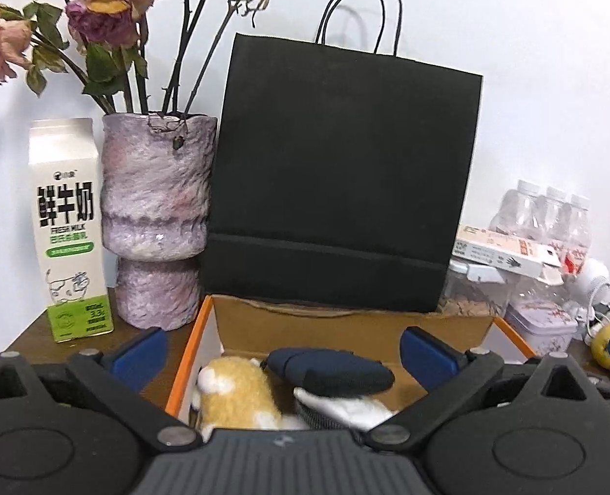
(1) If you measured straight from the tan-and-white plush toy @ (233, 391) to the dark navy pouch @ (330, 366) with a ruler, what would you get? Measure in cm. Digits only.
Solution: 7.2
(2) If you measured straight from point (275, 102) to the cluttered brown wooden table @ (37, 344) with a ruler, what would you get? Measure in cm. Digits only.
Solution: 35.8
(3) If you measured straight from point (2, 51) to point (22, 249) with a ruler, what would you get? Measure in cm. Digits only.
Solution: 38.8
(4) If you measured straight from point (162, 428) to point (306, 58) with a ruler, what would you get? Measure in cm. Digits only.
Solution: 32.9
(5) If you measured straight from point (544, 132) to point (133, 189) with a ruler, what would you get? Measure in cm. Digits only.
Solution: 55.1
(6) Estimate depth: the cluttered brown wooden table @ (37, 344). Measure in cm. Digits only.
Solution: 30.8
